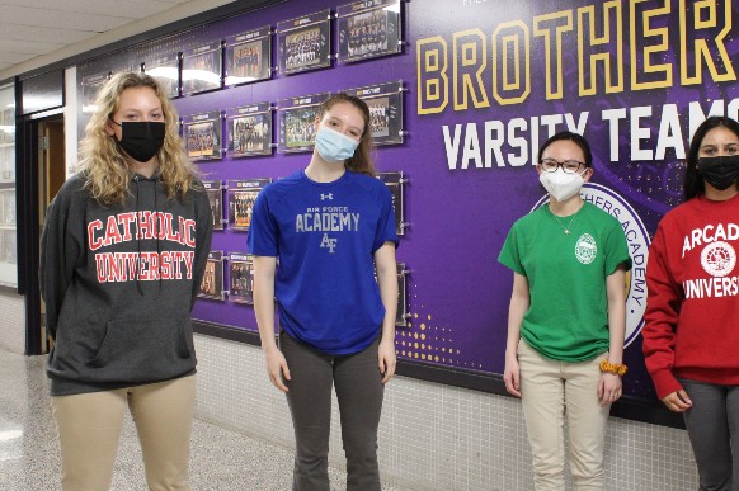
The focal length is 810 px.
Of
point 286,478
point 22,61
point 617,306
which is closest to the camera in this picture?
point 617,306

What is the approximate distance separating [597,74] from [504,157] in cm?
53

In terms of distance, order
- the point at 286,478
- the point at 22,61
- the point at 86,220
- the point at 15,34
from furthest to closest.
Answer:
the point at 22,61, the point at 15,34, the point at 286,478, the point at 86,220

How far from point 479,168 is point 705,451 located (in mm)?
1482

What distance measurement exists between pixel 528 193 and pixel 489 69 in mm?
555

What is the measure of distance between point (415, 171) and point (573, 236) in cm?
119

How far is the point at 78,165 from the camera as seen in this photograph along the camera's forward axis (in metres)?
2.25

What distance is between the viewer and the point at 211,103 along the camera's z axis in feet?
16.7

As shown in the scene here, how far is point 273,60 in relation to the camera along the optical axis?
14.9ft

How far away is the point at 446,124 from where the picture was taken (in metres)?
3.51

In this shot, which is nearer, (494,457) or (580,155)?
(580,155)

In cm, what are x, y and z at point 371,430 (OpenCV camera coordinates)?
(1, 60, 267)

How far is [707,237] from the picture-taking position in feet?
7.58

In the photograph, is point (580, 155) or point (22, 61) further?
point (22, 61)

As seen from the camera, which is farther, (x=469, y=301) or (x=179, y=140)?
(x=469, y=301)

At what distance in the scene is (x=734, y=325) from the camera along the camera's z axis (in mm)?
2237

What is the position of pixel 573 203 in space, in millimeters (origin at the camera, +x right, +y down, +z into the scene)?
(692, -142, 2720)

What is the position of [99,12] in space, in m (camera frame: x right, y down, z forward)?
(-1.79, -1.55, 5.44)

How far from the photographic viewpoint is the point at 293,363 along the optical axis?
2.63m

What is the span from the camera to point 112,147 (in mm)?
2215

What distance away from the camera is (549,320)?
8.74 feet

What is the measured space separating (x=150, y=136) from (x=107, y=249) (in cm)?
33

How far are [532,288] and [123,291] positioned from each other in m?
1.32
